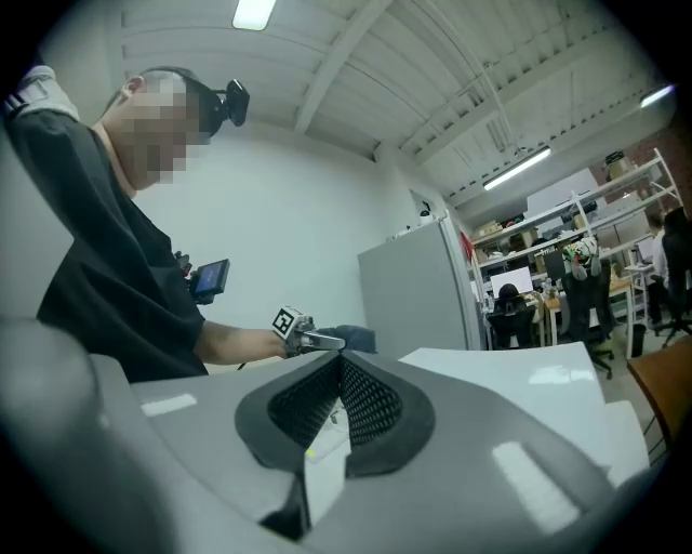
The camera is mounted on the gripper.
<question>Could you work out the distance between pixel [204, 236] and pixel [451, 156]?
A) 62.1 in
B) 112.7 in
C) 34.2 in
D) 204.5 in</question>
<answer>B)</answer>
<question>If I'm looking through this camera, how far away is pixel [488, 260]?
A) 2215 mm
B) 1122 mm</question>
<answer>A)</answer>
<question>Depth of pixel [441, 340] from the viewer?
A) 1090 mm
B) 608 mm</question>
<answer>B)</answer>
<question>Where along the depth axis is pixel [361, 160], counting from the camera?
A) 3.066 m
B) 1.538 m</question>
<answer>B)</answer>
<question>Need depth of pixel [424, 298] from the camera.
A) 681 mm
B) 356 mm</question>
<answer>A)</answer>
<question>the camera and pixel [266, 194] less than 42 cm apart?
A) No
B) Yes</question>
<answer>A)</answer>
